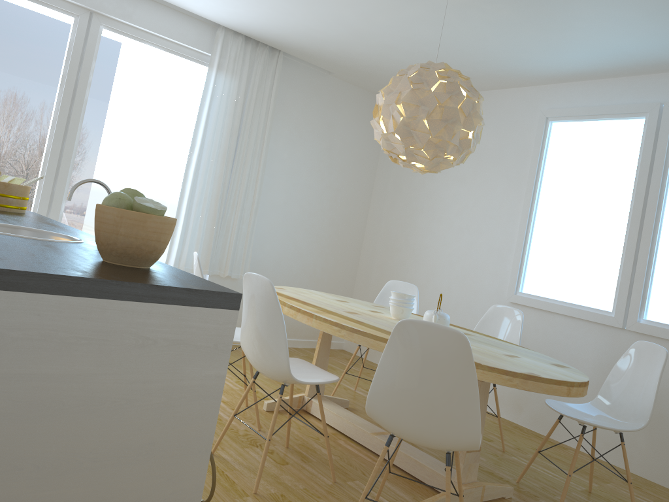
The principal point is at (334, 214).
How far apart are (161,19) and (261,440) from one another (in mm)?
3331

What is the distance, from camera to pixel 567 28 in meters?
3.64

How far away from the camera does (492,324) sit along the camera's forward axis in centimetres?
395

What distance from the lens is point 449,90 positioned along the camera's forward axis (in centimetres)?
306

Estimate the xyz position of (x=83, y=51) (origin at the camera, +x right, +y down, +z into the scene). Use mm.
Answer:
(-1902, -1233, 4390)

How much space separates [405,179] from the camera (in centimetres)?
584

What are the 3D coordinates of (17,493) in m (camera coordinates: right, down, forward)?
(-0.60, 0.53, 1.10)

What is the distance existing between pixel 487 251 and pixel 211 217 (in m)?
2.37

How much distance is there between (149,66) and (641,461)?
180 inches

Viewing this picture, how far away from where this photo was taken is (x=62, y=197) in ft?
14.3

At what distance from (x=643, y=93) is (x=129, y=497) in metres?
4.19

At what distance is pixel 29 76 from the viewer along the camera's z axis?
4170 millimetres

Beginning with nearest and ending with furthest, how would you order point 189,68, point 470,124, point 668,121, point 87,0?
1. point 470,124
2. point 668,121
3. point 87,0
4. point 189,68

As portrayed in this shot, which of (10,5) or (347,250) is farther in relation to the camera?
(347,250)

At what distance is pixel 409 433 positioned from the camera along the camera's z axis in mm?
2093

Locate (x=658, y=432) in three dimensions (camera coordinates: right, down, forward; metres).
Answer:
(2.06, 1.39, 3.68)

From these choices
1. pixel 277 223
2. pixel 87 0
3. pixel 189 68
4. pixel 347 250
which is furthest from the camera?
pixel 347 250

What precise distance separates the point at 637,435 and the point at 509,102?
9.02 feet

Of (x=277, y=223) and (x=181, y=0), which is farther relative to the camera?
(x=277, y=223)

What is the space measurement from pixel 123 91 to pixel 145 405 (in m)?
3.84

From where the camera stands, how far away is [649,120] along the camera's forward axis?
4.02 meters

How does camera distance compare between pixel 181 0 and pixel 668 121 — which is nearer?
pixel 668 121

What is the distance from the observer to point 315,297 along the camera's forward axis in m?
3.74
